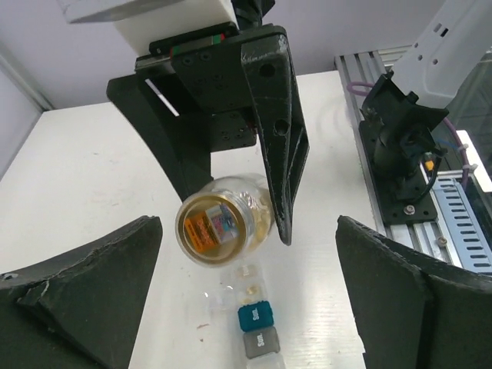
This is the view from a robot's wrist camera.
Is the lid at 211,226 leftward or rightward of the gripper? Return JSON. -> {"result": "left"}
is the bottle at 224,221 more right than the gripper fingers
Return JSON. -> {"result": false}
